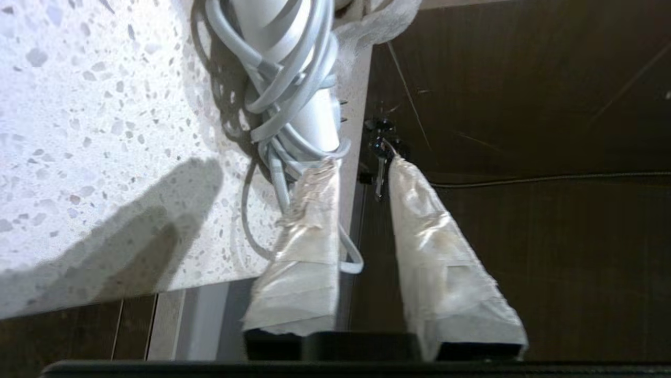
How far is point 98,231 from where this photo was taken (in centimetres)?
11.1

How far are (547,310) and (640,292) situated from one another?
229 millimetres

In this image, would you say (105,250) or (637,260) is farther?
(637,260)

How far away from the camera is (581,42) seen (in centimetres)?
36.4

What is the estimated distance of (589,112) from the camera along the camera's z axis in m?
0.52

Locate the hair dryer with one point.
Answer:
(293, 63)

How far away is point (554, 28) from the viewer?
347mm

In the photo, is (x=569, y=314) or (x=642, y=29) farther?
(x=569, y=314)

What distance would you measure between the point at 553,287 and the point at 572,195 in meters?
0.27

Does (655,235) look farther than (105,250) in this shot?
Yes

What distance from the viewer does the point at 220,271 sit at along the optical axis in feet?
0.56

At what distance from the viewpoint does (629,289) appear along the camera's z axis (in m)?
0.88

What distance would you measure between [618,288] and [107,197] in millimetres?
1166

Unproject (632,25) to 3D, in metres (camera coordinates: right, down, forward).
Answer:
(0.295, -0.164, 0.331)

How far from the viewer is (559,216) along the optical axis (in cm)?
95.4

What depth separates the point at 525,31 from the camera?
357 mm

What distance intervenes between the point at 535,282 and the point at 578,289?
0.353 feet

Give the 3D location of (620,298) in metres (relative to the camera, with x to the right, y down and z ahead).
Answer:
(0.756, 0.288, 0.884)
